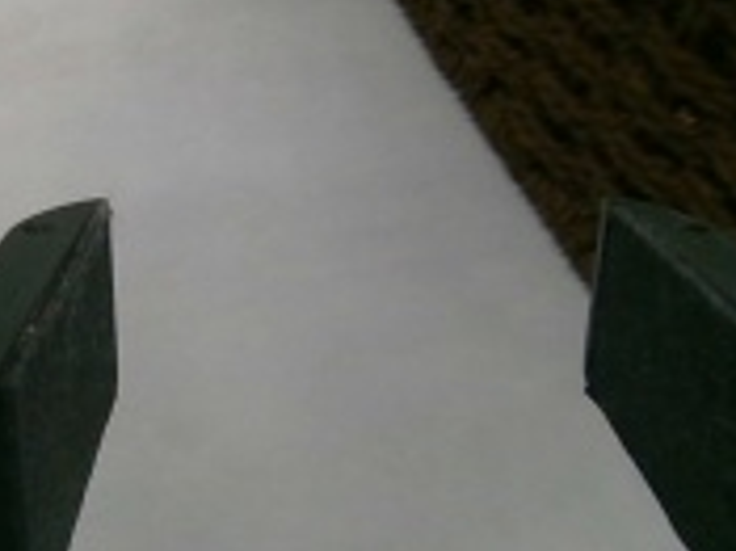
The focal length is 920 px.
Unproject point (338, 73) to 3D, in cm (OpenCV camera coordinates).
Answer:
(-0.8, -5.2, 23.4)

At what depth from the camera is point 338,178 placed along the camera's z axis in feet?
0.689

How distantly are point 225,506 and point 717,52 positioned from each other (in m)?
0.112

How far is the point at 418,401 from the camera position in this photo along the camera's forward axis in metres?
0.177

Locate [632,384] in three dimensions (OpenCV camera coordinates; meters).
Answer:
(0.026, 0.011, 0.097)

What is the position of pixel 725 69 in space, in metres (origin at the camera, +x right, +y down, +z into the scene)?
(0.058, -0.034, 0.154)

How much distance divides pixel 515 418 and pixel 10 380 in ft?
0.408

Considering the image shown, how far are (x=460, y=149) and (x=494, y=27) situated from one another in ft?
0.098

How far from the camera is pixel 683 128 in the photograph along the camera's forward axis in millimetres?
164

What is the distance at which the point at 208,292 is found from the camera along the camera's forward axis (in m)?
0.184

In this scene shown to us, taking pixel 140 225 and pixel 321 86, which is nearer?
pixel 140 225

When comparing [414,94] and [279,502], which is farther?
[414,94]

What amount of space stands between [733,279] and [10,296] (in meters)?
0.064

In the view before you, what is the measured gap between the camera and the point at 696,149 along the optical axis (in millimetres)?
162

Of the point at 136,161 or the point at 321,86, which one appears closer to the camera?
the point at 136,161

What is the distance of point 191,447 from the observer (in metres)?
0.163

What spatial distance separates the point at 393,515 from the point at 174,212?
79mm

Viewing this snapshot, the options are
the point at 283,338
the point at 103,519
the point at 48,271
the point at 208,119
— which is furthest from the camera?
the point at 208,119

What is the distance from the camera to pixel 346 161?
214 millimetres

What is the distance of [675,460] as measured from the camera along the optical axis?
9.0cm

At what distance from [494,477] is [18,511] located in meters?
0.112

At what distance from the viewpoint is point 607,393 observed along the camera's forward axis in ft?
0.335

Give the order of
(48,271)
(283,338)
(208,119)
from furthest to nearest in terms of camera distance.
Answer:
(208,119) → (283,338) → (48,271)
